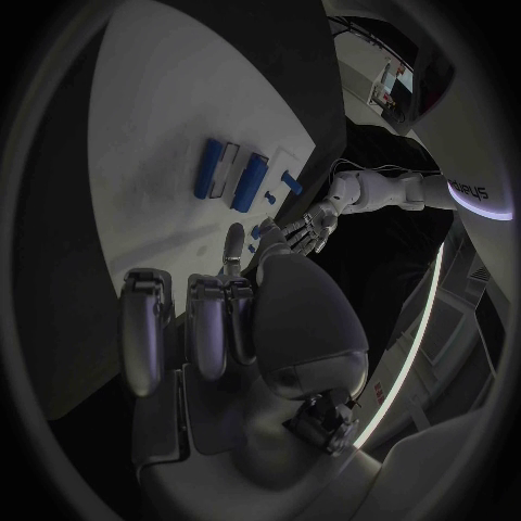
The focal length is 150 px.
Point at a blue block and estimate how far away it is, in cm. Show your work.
Position in the image: (214, 149)
Edges: (199, 197), (216, 140)
Apparent size = √((216 - 199)² + (197 - 140)²) = 59 px
True size ≈ 5.0 cm
Depth = focal length · true size / apparent size = 150 · 5.0 / 59 = 12.7 cm
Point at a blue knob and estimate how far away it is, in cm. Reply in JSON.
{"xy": [295, 187], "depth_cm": 25.5}
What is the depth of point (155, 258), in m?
0.150
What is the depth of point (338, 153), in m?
0.518
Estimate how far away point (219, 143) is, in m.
0.119
